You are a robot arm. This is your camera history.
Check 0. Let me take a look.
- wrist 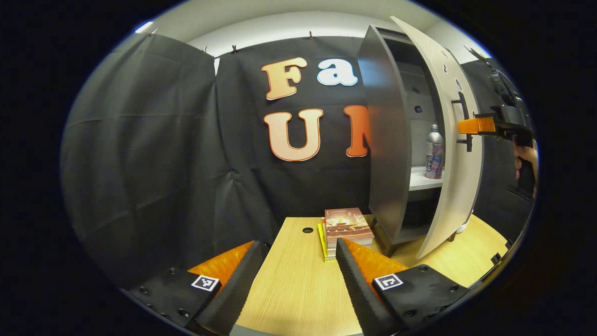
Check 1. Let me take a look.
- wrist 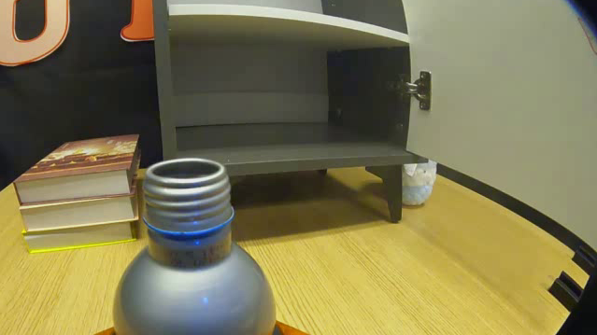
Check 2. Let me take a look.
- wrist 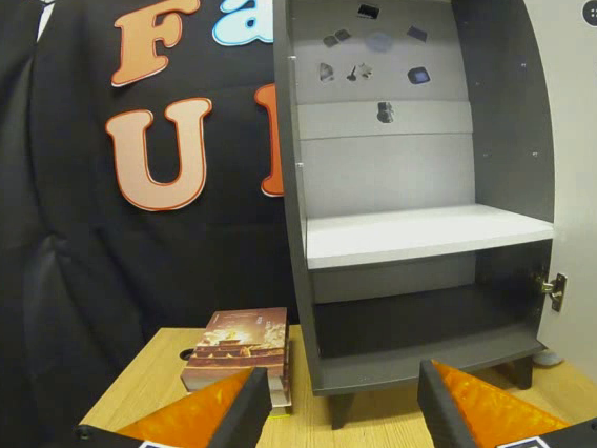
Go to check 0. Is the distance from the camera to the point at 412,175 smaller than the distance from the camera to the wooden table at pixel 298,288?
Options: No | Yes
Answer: No
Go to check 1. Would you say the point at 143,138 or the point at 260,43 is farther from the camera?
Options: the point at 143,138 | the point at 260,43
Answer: the point at 143,138
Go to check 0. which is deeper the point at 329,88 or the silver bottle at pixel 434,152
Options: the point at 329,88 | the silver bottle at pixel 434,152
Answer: the point at 329,88
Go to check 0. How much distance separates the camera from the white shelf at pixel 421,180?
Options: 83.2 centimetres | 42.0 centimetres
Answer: 42.0 centimetres
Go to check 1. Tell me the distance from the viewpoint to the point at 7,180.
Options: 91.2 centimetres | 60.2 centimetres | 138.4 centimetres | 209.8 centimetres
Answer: 60.2 centimetres
